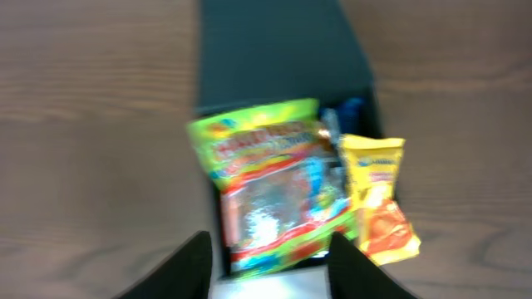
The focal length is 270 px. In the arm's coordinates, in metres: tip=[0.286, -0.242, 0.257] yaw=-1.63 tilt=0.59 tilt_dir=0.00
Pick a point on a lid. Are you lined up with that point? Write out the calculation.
Lid: pixel (283, 54)
Spot straight below the gripper: (273, 206)
Gap right in the image ≈ 0.010 m
Gap up in the image ≈ 0.181 m
Image right, in the arm's axes = (cos(yaw), sin(yaw)) = (cos(-1.63), sin(-1.63)) = (-0.059, -0.998)
Image up, in the arm's axes = (-sin(yaw), cos(yaw)) = (0.998, -0.059)
Move = gap right × image right + gap up × image up = 0.010 × (-0.059, -0.998) + 0.181 × (0.998, -0.059) = (0.180, -0.021) m
Target = tip + move = (0.286, -0.242) + (0.180, -0.021) = (0.466, -0.263) m
Distance to move = √(0.180² + (-0.021)²) = 0.181 m
Lined up (within 0.02 m)? 0.181 ≥ 0.02, so no
